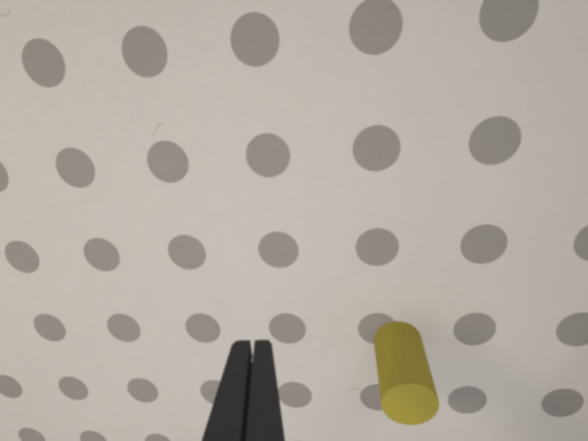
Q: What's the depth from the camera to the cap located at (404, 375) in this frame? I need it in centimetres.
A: 13.1 centimetres
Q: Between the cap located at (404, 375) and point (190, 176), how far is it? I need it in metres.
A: 0.097 metres
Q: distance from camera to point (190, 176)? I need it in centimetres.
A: 14.1 centimetres
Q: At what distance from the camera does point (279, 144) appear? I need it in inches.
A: 5.2 inches
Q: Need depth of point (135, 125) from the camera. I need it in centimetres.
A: 13.6 centimetres
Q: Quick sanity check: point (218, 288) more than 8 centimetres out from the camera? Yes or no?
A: yes
